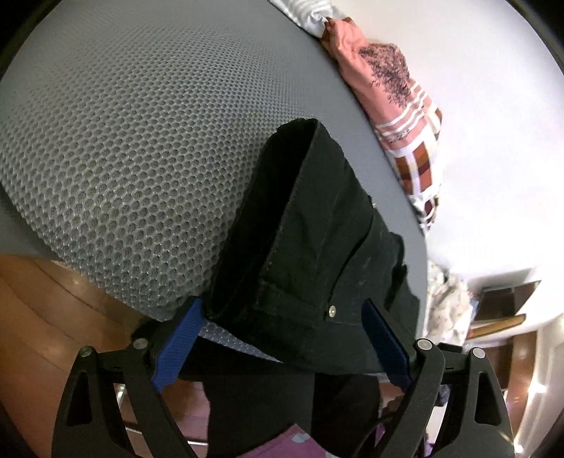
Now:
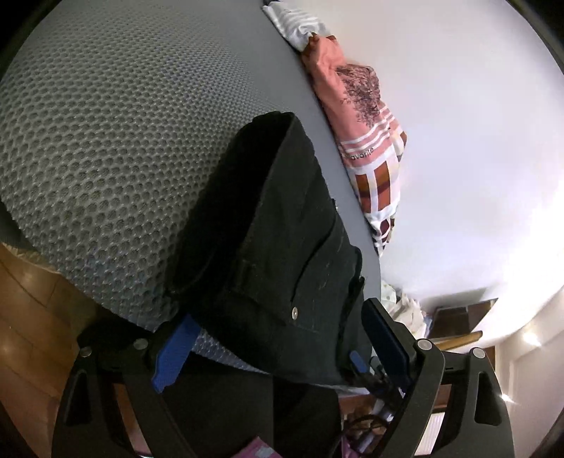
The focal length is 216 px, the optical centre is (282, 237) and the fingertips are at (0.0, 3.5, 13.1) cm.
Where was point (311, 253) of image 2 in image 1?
[350, 253]
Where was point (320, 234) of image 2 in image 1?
[358, 236]
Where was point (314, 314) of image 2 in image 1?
[354, 308]
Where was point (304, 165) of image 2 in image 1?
[332, 174]
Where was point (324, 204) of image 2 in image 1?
[359, 208]
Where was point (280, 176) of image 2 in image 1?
[303, 195]
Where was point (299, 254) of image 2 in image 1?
[334, 260]
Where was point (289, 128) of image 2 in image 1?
[313, 140]
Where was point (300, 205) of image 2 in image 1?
[328, 218]
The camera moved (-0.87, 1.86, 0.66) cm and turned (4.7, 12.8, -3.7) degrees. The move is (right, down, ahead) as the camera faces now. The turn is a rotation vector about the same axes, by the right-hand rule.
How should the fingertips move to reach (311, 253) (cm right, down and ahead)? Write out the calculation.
Match in image 1: (350, 253)
Lens distortion: small
Corrected for the turn = (350, 253) rotated by (-4.7, -12.8, 3.7) degrees = (298, 273)
Disparity in y = 273 - 253 = 20 px
Pixels from centre = 273 - 237 = 36 px
Depth = (focal length · move down - pixels from centre · move ahead) / disparity = (216 · 1.86 - 36 · 0.66) / 20 = (401.76 - 23.76) / 20 = 378 / 20 = 18.9 cm
Right of the camera = (x - centre x) · depth / focal length = (311 - 282) · 18.9 / 216 = 2.5 cm
Down from the camera = (y - centre y) · depth / focal length = (253 - 237) · 18.9 / 216 = 1.4 cm
Offset = (right, down, depth) - fingertips = (2.5, 1.4, 18.9) - (0.0, 3.5, 13.1) = (2.5, -2.1, 5.8) cm
Is that point where the fingertips would close? no
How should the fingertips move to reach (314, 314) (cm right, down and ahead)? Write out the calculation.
Match in image 1: (354, 308)
Lens distortion: too large to triangulate
Depth ≈ 20.4 cm
Right of the camera ≈ 3.1 cm
Down from the camera ≈ 7.6 cm
Offset = (right, down, depth) - fingertips = (3.1, 7.6, 20.4) - (0.0, 3.5, 13.1) = (3.1, 4.1, 7.3) cm
Is that point where the fingertips would close? no
